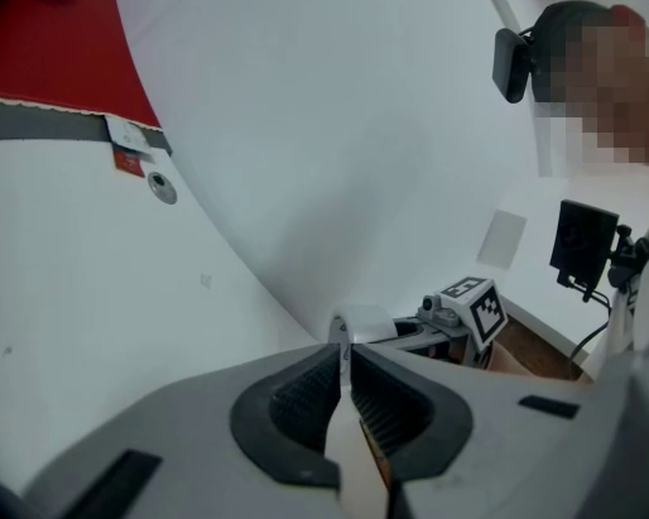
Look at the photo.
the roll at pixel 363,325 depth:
223 millimeters
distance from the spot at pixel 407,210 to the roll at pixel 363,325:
442 millimeters
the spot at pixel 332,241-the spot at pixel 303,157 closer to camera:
the spot at pixel 303,157
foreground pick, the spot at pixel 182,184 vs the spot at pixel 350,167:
the spot at pixel 182,184
